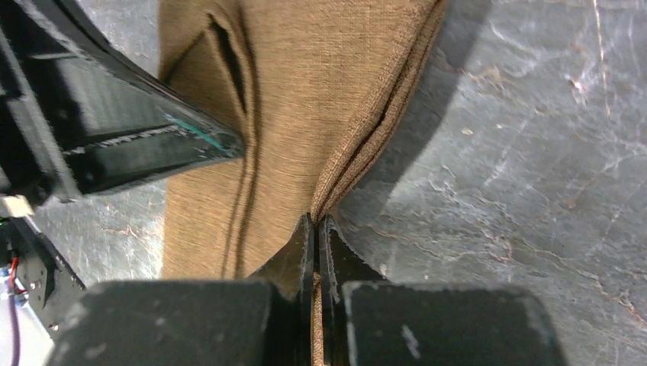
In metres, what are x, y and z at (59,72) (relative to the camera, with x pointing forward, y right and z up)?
(0.136, -0.109, 0.047)

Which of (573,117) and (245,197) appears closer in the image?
(573,117)

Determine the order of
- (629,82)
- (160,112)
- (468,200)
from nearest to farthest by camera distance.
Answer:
(629,82) < (468,200) < (160,112)

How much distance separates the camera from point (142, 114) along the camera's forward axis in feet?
0.51

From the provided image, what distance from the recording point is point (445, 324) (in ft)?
0.10

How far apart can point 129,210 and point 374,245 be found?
0.22m

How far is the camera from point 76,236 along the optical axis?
0.34 m

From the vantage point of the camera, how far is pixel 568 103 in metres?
0.12

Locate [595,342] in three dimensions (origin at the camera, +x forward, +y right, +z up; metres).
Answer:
(0.121, 0.101, -0.058)

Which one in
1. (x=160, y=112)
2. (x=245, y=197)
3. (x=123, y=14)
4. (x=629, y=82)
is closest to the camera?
(x=629, y=82)

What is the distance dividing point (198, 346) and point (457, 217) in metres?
0.13

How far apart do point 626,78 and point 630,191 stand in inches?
1.47

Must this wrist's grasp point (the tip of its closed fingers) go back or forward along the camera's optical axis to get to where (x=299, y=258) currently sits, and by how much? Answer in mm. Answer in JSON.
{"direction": "back", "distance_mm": 56}

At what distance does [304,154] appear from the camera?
6.27 inches

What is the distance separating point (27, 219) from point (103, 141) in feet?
1.19

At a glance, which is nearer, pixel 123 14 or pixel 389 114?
pixel 389 114

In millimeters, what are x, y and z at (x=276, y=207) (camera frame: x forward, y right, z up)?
(176, -24, -12)

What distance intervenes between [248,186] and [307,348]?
0.434 ft

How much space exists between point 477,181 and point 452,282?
4.7 centimetres

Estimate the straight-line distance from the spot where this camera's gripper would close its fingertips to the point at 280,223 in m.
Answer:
0.03

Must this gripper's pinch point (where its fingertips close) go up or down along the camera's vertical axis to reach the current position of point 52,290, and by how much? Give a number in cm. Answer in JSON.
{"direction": "down", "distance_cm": 10.6}

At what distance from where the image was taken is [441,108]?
5.41 inches

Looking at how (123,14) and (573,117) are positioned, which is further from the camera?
(123,14)

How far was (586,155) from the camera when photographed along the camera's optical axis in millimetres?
115

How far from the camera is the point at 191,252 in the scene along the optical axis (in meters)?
0.22

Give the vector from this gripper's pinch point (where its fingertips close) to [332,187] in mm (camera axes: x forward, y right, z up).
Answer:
(-15, 6, 15)

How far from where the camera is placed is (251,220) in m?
0.19
